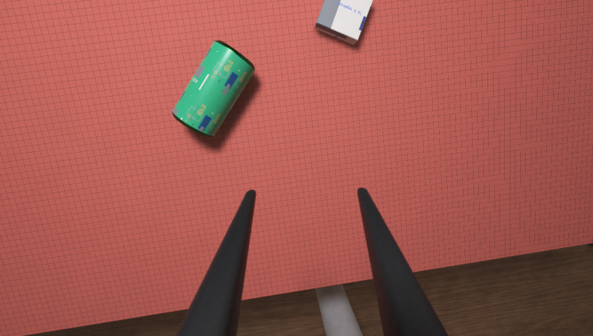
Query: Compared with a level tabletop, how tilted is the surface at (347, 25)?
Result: approximately 0 degrees
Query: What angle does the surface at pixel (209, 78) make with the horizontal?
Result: approximately 10 degrees
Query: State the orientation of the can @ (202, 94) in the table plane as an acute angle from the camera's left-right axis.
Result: approximately 56 degrees
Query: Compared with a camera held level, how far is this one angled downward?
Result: approximately 80 degrees
